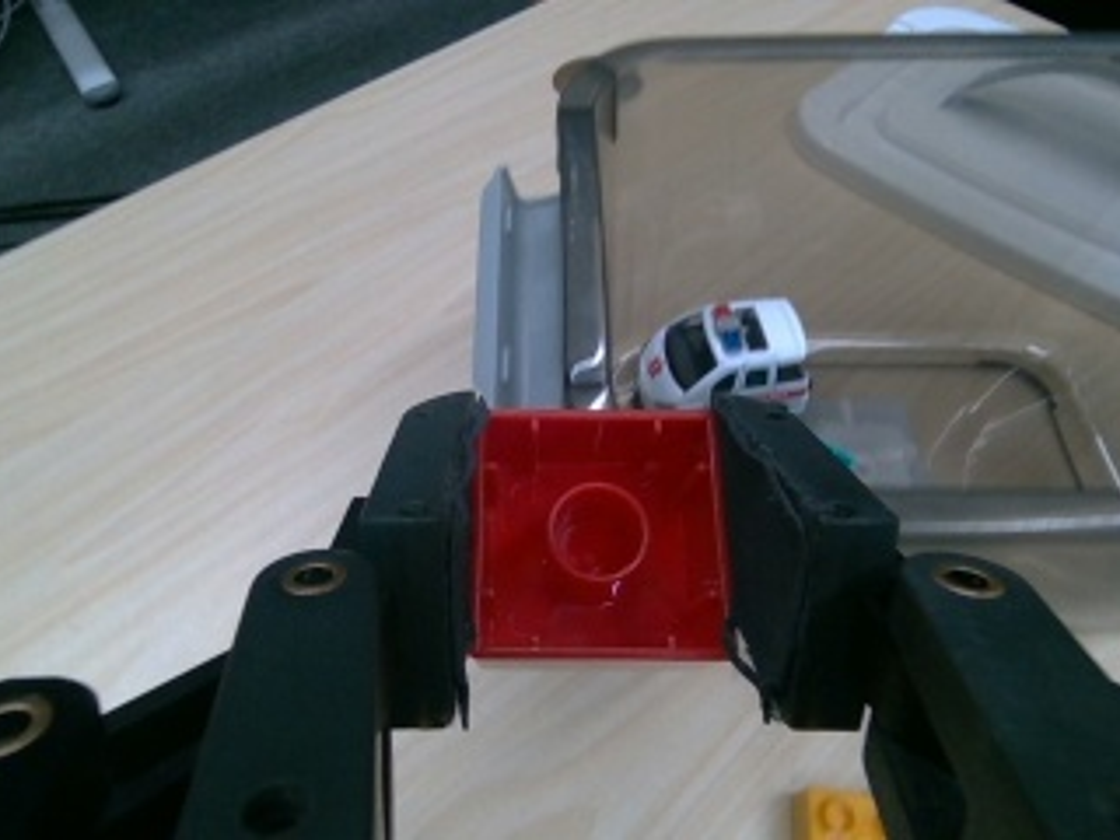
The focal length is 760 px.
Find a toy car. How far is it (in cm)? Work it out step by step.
Location: (733, 348)
Opposite edges: (642, 355), (803, 355)
Size in pixels = 803 - 642 = 161 px
Physical size ≈ 6.0 cm
Distance = focal length · physical size / size in pixels = 760 · 6.0 / 161 = 28.3 cm
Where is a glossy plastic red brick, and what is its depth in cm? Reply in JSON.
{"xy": [603, 579], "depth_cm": 9.4}
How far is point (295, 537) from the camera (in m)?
0.285
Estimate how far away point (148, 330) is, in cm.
34.1
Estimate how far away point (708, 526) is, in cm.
10.2
